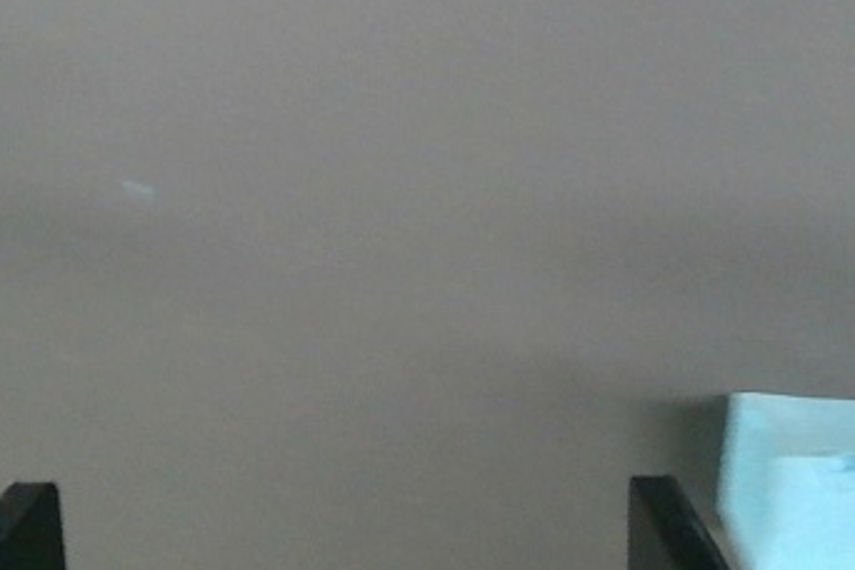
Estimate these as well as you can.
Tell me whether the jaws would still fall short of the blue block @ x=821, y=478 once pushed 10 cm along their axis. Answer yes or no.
Yes.
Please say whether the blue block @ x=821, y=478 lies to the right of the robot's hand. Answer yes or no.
Yes.
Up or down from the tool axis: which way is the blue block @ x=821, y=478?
Down.
